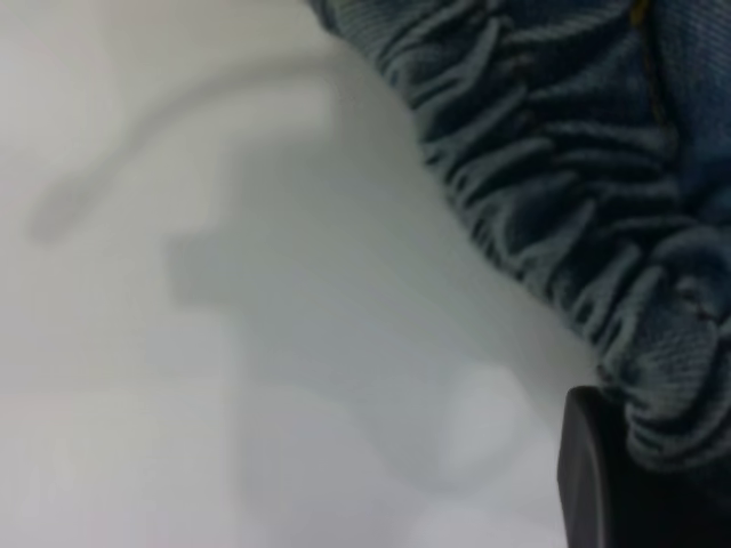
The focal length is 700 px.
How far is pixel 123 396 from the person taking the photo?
0.192 meters

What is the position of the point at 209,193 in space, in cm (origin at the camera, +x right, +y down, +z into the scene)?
(-4.1, -2.2, 17.7)

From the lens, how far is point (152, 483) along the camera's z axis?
20.1 cm

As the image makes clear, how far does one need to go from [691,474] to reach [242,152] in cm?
12.3

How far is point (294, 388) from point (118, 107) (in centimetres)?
8.6

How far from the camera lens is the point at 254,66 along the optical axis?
16.8 cm

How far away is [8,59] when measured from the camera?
0.540 feet

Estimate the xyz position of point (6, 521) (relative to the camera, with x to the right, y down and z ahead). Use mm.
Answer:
(-104, 68, 201)

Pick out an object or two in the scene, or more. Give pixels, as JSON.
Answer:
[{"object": "waistband", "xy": [548, 194]}]

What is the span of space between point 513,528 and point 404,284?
8.5 cm

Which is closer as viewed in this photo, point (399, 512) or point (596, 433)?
point (596, 433)

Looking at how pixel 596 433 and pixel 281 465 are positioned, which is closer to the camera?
pixel 596 433

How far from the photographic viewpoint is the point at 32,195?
175 mm

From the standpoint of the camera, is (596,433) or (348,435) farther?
(348,435)

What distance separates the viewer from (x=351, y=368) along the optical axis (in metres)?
0.194

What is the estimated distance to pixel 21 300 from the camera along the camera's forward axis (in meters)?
0.183

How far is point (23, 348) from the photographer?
0.611ft

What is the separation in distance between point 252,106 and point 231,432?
9.0 centimetres
